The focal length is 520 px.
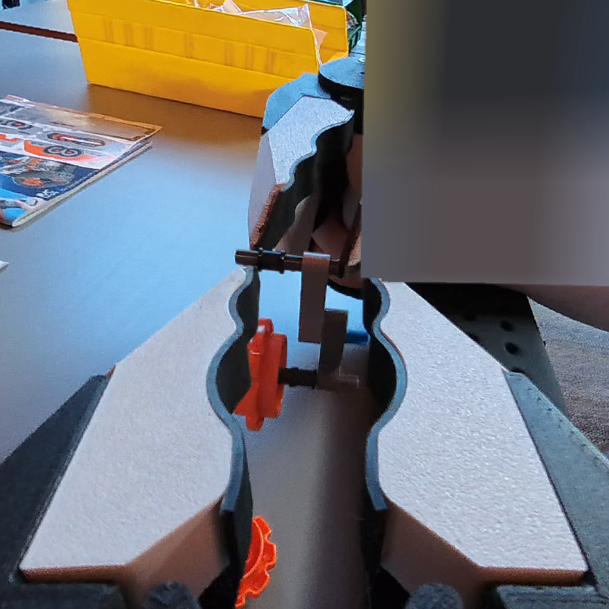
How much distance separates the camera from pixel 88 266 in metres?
0.333

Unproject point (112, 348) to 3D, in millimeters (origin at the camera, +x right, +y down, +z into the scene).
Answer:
(-102, 23, 277)

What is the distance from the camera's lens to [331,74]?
24.0 cm

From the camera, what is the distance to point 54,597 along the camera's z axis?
61 millimetres

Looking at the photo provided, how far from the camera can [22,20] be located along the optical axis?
87.6cm

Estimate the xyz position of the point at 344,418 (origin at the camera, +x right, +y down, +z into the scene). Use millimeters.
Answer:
(20, 57, 257)

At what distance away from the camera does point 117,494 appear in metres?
0.073

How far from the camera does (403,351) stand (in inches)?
3.89

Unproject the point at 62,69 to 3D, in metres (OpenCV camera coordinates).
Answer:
(-0.307, -0.298, 0.668)

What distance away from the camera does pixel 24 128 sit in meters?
0.494

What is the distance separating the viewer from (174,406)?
0.286 ft

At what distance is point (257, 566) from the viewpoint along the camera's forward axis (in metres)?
0.183
